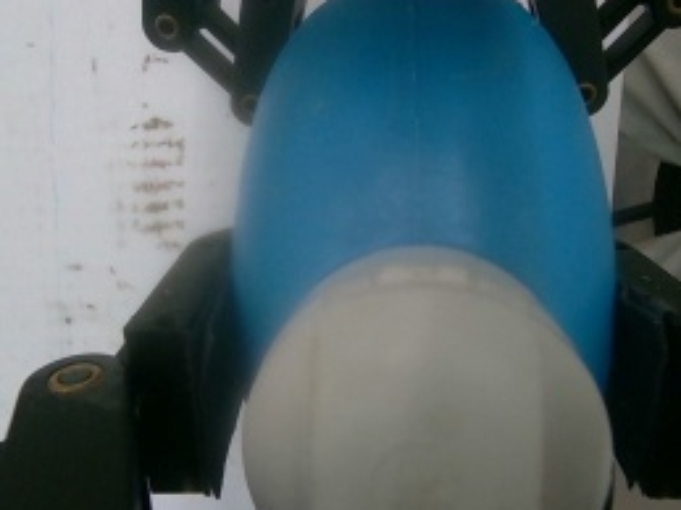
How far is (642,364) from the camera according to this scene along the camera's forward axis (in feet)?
0.244

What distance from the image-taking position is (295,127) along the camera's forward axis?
7.7cm

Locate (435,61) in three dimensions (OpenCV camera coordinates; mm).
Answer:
(12, -24, 72)

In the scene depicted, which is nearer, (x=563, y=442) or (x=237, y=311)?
(x=563, y=442)

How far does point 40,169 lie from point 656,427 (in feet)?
1.092

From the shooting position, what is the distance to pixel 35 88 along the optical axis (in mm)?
317

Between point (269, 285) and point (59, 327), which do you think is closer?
point (269, 285)

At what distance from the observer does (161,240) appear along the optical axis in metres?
0.317

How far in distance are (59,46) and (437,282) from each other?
322 millimetres

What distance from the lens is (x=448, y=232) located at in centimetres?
6.7

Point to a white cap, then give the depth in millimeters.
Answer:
[427,419], 57 millimeters

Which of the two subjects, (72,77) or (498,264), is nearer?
(498,264)

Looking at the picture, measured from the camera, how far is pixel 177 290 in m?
0.081

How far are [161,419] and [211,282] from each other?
20mm

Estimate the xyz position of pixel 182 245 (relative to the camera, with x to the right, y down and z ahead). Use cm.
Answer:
(-8.6, -0.5, 31.4)

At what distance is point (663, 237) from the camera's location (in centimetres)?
46.8

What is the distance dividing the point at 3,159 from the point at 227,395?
0.307m

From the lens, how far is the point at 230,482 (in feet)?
1.076
